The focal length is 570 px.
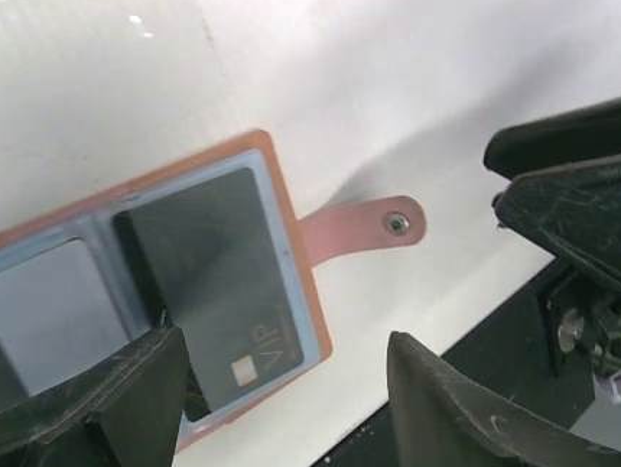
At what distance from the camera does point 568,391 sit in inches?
15.54

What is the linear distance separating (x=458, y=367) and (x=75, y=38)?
0.822ft

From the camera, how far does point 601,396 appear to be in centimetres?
42.7

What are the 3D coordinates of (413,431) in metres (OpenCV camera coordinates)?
(0.020, 0.038, 0.107)

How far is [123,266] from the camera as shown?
0.188 metres

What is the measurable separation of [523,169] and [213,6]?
0.402 ft

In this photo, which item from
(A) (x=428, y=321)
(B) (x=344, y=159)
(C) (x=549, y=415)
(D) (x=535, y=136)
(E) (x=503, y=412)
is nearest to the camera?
(E) (x=503, y=412)

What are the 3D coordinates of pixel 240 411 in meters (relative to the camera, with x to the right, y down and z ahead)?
(-0.029, 0.072, 0.226)

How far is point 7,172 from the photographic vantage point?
169 mm

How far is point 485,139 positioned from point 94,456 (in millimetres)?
262

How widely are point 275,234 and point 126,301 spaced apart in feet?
0.206

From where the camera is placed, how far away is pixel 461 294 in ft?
1.012

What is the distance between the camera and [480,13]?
28.2 centimetres

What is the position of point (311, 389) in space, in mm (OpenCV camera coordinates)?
(0, 72, 255)

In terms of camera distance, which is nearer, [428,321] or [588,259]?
[588,259]

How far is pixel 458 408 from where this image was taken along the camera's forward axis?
0.289 ft

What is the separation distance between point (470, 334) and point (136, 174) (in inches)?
8.28

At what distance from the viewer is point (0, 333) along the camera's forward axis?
0.543 feet

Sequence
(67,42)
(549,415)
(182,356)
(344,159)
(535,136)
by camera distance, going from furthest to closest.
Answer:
(549,415), (344,159), (535,136), (67,42), (182,356)

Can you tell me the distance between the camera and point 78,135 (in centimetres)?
18.0

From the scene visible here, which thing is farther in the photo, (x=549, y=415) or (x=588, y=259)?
(x=549, y=415)

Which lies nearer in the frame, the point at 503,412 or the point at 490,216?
the point at 503,412

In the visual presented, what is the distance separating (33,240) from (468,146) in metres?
0.210
